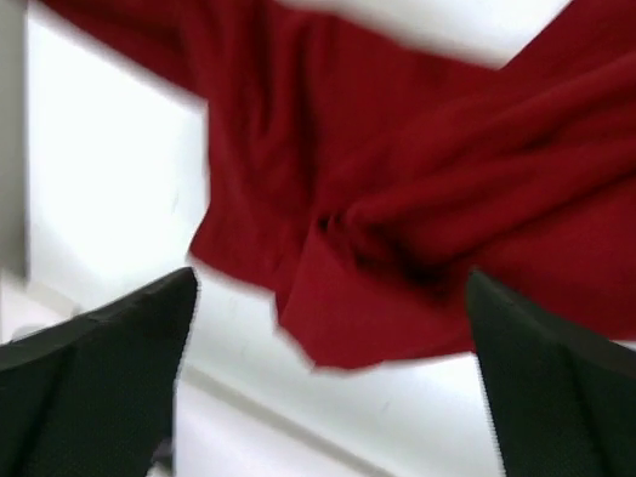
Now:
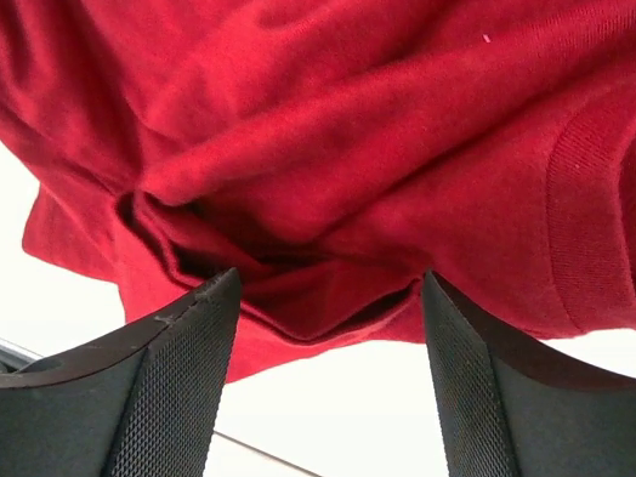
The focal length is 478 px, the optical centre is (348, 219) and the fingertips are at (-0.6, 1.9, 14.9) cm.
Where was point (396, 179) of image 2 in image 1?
[512, 225]
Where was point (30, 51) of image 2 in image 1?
[273, 121]
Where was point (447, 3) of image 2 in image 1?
[572, 119]
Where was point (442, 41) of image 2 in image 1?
[564, 141]
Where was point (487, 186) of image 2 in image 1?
[574, 233]
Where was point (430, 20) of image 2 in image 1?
[559, 128]
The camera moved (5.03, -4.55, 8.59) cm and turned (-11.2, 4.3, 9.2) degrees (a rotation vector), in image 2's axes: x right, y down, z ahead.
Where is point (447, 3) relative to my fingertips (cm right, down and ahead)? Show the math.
Match in image 1: (572, 119)
Lens distortion: small
Corrected for the turn = (572, 119) rotated by (11.2, -4.3, -9.2) degrees = (517, -13)
Shift in x = 517 − 447 = 70 px
Pixels from centre = 517 − 348 = 169 px
Depth = (focal length × move right − pixels from centre × move ahead) ÷ shift = (478 × 5.03 − 169 × 8.59) ÷ 70 = (2404.34 − 1451.71) ÷ 70 = 952.63 ÷ 70 = 13.6 cm
Right of the camera = (x − centre x) × depth ÷ focal length = (447 − 348) × 13.6 ÷ 478 = 2.8 cm
Down from the camera = (y − centre y) × depth ÷ focal length = (3 − 219) × 13.6 ÷ 478 = -6.1 cm
Offset = (right, down, depth) − fingertips = (2.8, -6.1, 13.6) − (-0.6, 1.9, 14.9) = (3.4, -8.0, -1.3) cm
Is that point where the fingertips would close? no
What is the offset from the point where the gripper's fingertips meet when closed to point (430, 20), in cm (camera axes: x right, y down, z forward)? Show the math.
Match in image 1: (559, 128)
Lens distortion: small
Corrected for the turn = (559, 128) rotated by (11.2, -4.3, -9.2) degrees = (504, -1)
Shift in x = 504 − 430 = 74 px
Pixels from centre = 504 − 348 = 156 px
Depth = (focal length × move right − pixels from centre × move ahead) ÷ shift = (478 × 5.03 − 156 × 8.59) ÷ 74 = (2404.34 − 1340.04) ÷ 74 = 1064.3 ÷ 74 = 14.4 cm
Right of the camera = (x − centre x) × depth ÷ focal length = (430 − 348) × 14.4 ÷ 478 = 2.5 cm
Down from the camera = (y − centre y) × depth ÷ focal length = (20 − 219) × 14.4 ÷ 478 = -6.0 cm
Offset = (right, down, depth) − fingertips = (2.5, -6.0, 14.4) − (-0.6, 1.9, 14.9) = (3.1, -7.9, -0.5) cm
Is that point where the fingertips would close? no
